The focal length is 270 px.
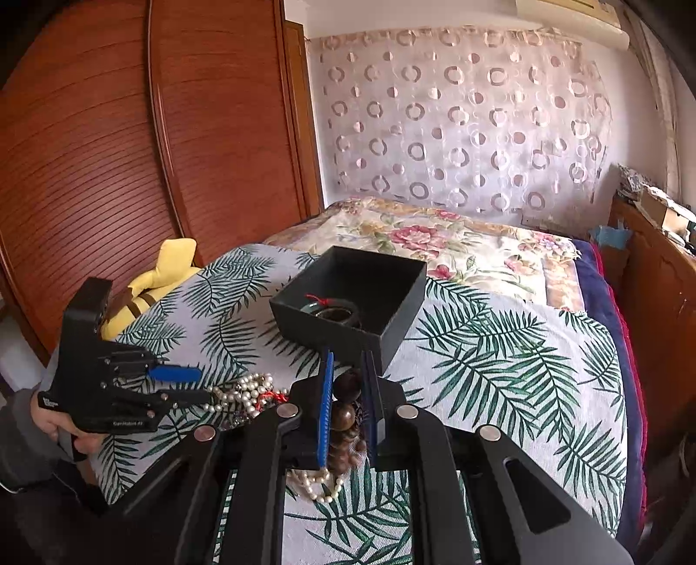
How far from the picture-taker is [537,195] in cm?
147.1

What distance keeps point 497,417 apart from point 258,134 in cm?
128.3

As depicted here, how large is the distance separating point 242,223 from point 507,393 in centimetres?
115.5

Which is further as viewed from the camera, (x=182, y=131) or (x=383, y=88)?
(x=383, y=88)

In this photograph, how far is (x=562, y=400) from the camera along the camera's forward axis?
17.8cm

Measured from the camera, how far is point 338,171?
218.1 centimetres

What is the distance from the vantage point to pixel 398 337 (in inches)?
10.05

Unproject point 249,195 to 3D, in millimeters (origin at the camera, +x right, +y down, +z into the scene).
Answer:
(-436, -436, 1090)

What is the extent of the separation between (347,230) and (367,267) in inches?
35.08

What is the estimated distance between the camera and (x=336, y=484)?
161 millimetres

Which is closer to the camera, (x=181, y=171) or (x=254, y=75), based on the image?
(x=181, y=171)

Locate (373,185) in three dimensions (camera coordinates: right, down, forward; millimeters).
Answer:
(226, -903, 2112)

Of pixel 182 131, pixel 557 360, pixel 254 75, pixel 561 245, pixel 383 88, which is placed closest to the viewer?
pixel 557 360

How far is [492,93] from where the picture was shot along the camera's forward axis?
4.041ft

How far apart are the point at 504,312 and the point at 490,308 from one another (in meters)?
0.020

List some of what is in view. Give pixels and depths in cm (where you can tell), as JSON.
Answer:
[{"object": "yellow plush toy", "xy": [153, 278], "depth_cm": 56.8}, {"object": "dark bangle", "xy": [336, 313]}, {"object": "wooden wardrobe", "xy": [131, 131]}]

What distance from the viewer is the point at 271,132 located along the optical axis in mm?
1074

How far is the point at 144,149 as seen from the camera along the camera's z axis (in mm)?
616
